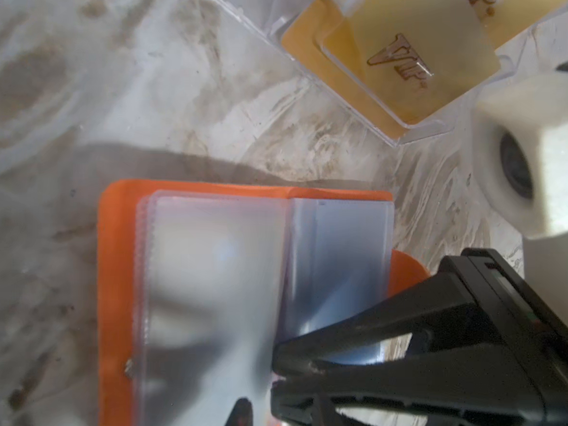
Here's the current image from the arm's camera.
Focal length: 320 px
| the spot at pixel x=328, y=39 distance from viewpoint | 12.9cm |
| the spot at pixel x=189, y=342 observed depth | 9.9cm |
| camera-to-spot at pixel x=55, y=68 distance | 8.8cm |
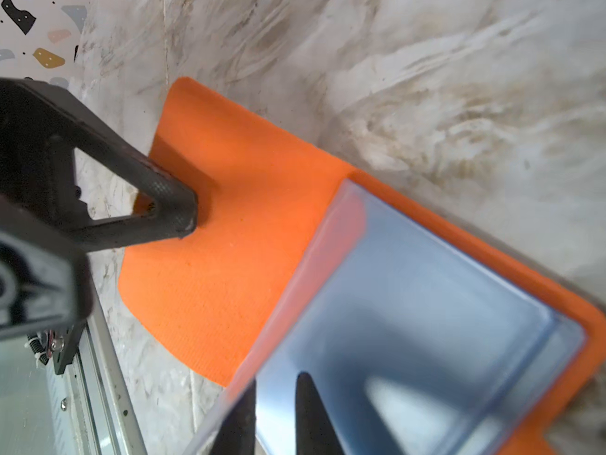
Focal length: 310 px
| the spot at pixel x=299, y=384 distance from viewpoint | 9.0cm |
| the spot at pixel x=527, y=124 observed depth | 8.7cm |
| camera-to-spot at pixel x=280, y=414 distance | 11.8cm |
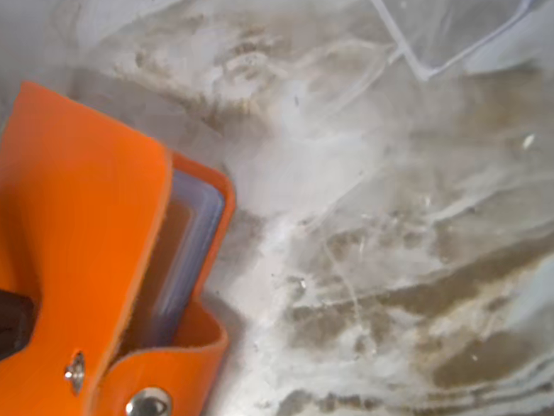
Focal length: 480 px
| the spot at pixel x=140, y=321 distance from viewpoint | 10.8cm |
| the spot at pixel x=47, y=116 observed depth | 12.7cm |
| camera-to-spot at pixel x=227, y=224 distance | 12.3cm |
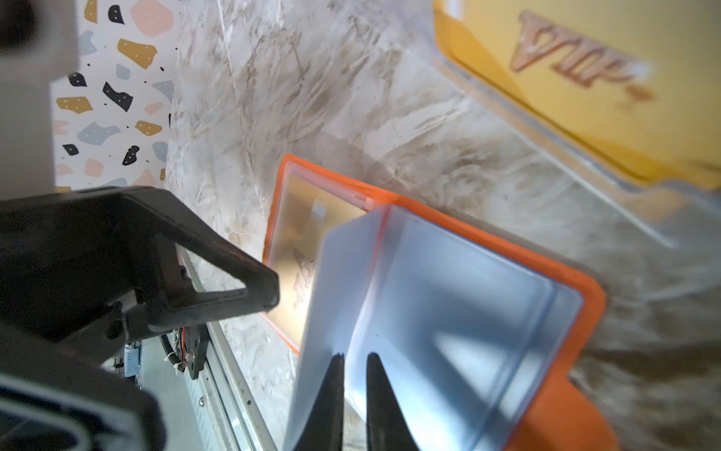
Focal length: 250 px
| the spot at pixel x=390, y=21 distance from viewpoint | 12.6cm |
| the spot at pixel x=590, y=204 observed depth | 7.5cm |
| camera-to-spot at pixel x=80, y=259 distance | 10.6cm |
